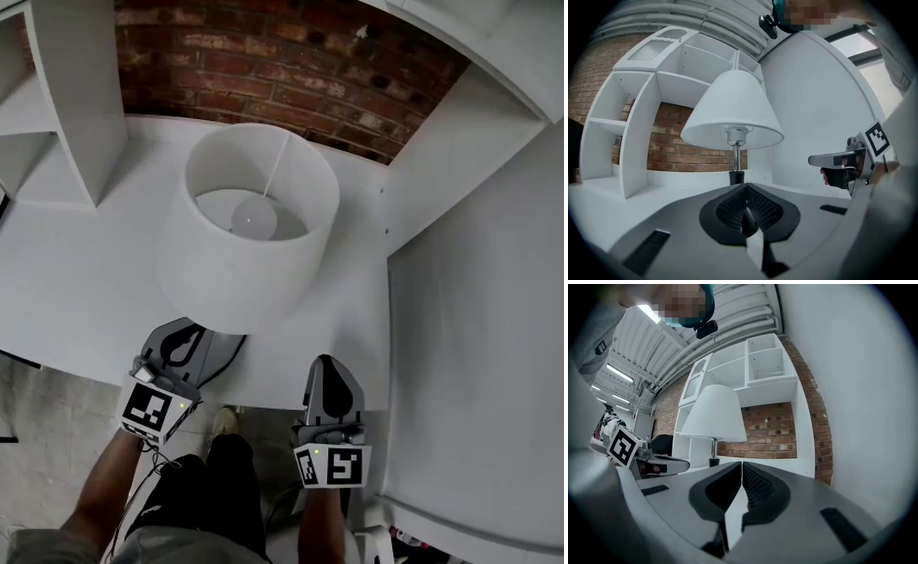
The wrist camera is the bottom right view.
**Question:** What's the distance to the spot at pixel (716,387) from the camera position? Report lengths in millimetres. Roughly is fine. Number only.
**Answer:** 236

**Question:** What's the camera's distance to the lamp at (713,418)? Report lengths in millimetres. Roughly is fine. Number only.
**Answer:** 187

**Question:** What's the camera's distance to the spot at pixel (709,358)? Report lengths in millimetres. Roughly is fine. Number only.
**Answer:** 727

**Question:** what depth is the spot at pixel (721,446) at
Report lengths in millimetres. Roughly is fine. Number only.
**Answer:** 770

